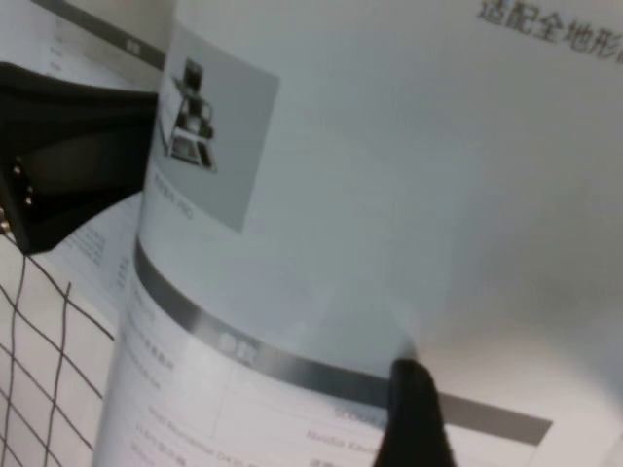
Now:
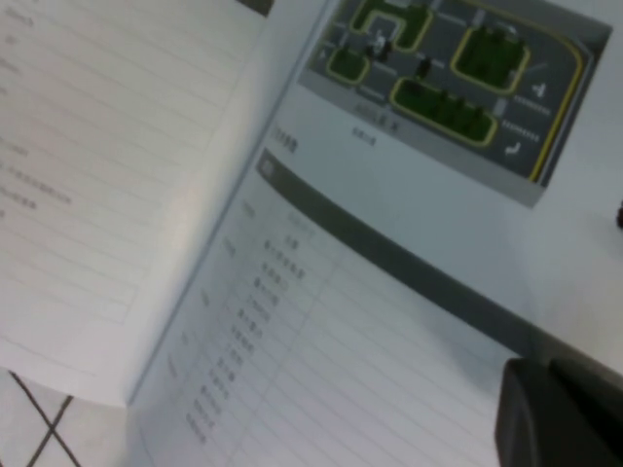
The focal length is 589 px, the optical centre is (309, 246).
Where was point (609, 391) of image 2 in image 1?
on the gripper
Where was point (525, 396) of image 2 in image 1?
on the gripper
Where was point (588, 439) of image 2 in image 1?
on the gripper
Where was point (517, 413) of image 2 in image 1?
on the gripper
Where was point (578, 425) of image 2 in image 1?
on the gripper
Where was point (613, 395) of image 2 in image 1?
on the gripper
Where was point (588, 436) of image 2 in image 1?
on the gripper
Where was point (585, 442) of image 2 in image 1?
on the gripper
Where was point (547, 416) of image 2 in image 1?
on the gripper
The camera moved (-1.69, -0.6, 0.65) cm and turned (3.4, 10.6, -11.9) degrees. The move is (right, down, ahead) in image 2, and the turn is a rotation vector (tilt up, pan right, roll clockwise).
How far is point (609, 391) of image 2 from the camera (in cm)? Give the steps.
Match in image 1: it moves with the camera, so can't triangulate
Depth by eye: about 10.1 cm
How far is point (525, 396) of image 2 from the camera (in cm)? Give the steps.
Match in image 1: it moves with the camera, so can't triangulate
Depth by eye: about 10.0 cm
